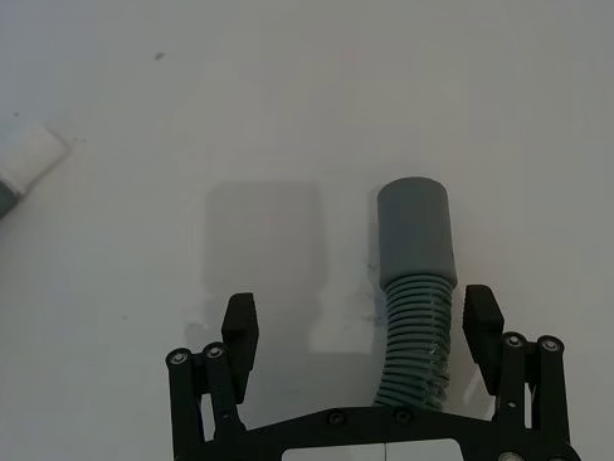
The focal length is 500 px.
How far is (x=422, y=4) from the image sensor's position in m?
0.285

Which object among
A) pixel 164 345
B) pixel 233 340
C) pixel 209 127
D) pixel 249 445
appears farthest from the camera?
pixel 209 127

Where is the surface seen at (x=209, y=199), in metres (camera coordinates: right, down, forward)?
(-0.046, -0.015, 0.236)

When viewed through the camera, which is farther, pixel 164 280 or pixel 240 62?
pixel 240 62

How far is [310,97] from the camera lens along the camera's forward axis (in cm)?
25.9

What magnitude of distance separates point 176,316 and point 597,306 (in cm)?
17.3

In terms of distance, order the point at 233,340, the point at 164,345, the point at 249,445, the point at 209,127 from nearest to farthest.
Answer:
the point at 249,445 < the point at 233,340 < the point at 164,345 < the point at 209,127

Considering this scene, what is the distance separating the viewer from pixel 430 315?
0.561 feet

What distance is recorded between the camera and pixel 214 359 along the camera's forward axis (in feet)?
0.486

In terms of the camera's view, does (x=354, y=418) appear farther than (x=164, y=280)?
No

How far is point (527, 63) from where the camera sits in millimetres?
258

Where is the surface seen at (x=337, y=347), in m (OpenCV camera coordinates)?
(0.012, 0.046, 0.197)

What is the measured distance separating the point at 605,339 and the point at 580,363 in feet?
0.050

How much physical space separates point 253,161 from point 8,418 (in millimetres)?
144

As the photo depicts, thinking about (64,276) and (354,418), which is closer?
(354,418)

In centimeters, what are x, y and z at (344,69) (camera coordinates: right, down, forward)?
(2.0, -8.8, 26.6)

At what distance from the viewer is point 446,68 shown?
0.857ft

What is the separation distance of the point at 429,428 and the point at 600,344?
0.117 metres

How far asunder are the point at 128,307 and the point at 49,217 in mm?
67

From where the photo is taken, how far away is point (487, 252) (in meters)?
0.212

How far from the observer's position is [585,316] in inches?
7.66

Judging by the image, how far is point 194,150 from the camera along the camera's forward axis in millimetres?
250

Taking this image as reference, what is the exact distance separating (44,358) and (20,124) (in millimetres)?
135
